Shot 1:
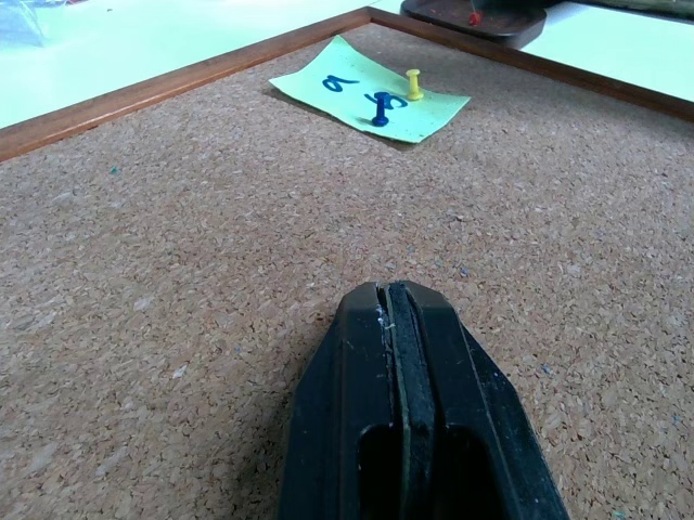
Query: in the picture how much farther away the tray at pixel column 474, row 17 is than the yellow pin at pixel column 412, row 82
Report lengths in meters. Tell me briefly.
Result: Close to 0.09 meters.
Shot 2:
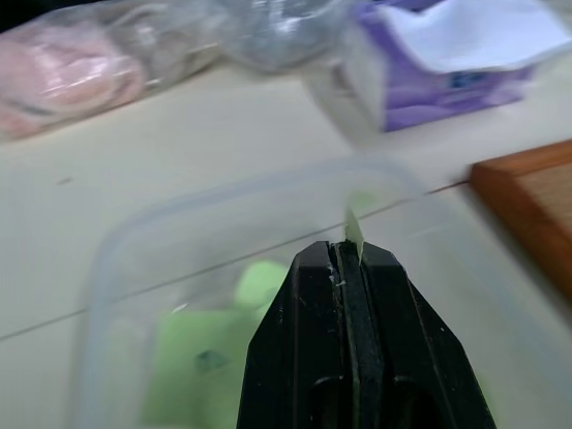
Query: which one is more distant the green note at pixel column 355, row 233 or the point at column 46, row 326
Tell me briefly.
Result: the point at column 46, row 326
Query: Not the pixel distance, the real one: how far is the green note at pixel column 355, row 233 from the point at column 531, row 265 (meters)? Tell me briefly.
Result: Close to 0.16 meters.
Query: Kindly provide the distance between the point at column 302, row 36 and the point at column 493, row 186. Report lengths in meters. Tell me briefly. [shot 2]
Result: About 0.22 meters.
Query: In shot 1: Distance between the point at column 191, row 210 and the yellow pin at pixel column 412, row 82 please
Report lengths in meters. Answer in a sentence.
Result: My estimate is 0.12 meters.
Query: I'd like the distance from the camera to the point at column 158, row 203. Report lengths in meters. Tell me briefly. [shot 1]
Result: Roughly 0.14 meters from the viewpoint.
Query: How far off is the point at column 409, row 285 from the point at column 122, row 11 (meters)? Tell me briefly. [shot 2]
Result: Looks like 0.40 meters.
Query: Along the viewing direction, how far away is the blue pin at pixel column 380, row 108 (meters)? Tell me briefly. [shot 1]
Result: About 0.18 meters from the camera.
